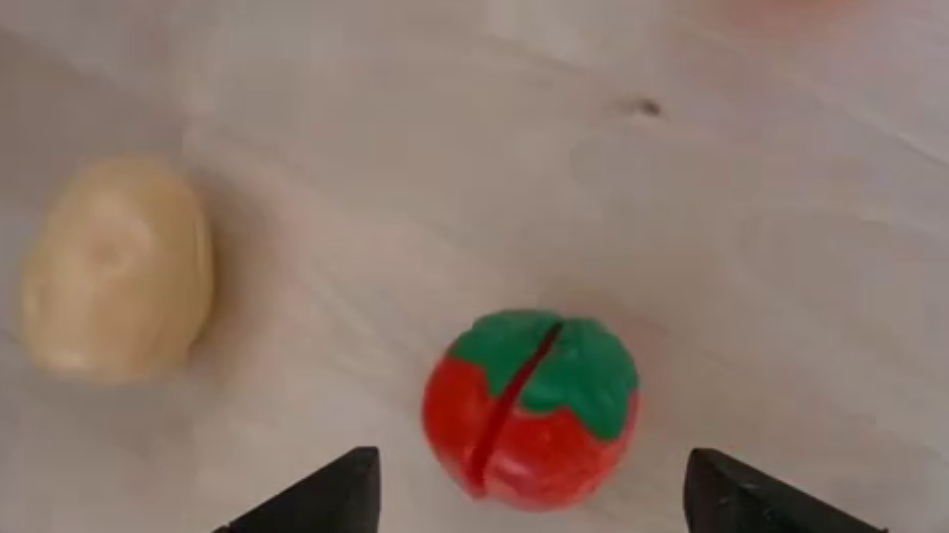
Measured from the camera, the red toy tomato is five inches away.
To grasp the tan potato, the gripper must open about two inches.
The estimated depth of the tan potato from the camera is six inches.
